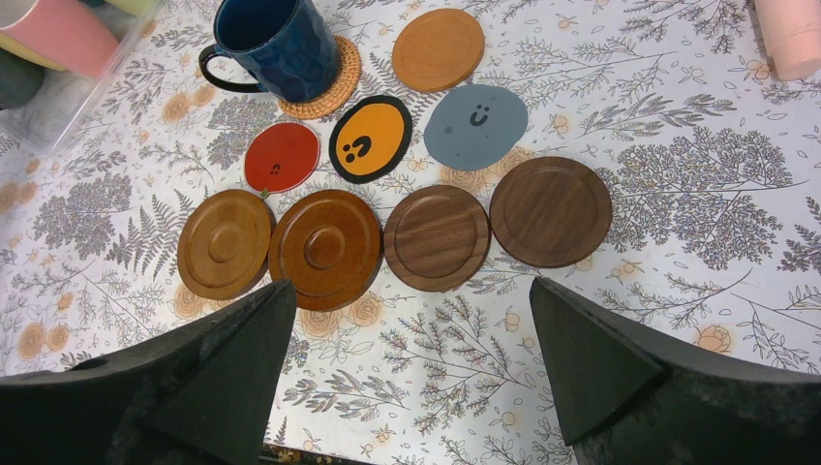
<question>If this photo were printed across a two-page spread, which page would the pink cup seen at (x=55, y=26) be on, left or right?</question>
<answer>left</answer>
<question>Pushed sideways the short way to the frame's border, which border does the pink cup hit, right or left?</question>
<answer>left</answer>
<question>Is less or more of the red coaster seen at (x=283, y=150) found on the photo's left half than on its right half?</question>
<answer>more</answer>
